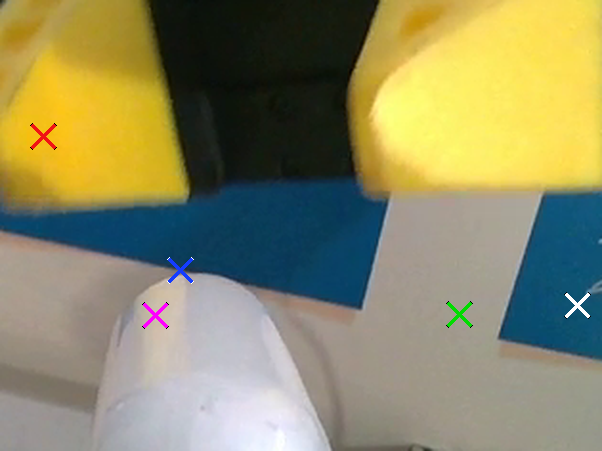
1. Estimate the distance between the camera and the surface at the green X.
Looks like 27.5 in.
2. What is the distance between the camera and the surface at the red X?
About 4.7 in from the camera.
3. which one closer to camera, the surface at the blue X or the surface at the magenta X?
It looks like the surface at the magenta X is nearer.
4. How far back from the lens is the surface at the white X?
Looks like 27.3 in.
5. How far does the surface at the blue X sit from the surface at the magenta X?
Somewhere around 24.8 in.
